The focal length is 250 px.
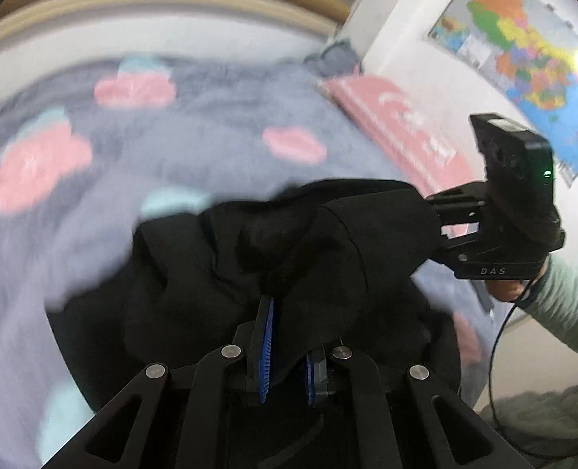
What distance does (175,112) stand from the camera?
0.474 m

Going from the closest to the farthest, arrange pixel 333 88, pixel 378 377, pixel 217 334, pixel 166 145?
pixel 378 377 < pixel 217 334 < pixel 166 145 < pixel 333 88

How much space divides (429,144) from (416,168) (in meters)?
0.120

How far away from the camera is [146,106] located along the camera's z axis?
0.445m

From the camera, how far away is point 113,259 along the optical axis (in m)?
0.255

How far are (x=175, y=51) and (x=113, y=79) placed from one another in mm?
250

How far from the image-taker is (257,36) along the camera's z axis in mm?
689

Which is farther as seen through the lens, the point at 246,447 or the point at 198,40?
the point at 198,40

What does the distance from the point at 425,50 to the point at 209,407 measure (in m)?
1.298

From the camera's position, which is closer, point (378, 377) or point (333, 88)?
point (378, 377)

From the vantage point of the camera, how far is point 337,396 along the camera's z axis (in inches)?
2.59

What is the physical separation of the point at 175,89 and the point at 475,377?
38.54 inches

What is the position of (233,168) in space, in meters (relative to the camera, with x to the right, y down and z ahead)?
(-0.101, -0.122, 0.437)

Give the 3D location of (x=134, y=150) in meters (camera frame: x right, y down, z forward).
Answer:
(-0.278, -0.152, 0.369)

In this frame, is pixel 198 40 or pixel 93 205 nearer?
pixel 93 205

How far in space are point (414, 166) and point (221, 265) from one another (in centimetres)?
73.2

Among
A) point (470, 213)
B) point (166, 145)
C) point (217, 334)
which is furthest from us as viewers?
point (166, 145)

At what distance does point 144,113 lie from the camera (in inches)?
16.98

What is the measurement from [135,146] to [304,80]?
0.691 m

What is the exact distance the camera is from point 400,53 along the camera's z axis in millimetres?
853

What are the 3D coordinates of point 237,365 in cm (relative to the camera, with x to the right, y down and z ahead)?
(-1.7, 4.4, 7.4)

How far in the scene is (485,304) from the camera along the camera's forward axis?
1.652 feet

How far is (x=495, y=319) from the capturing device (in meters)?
0.495
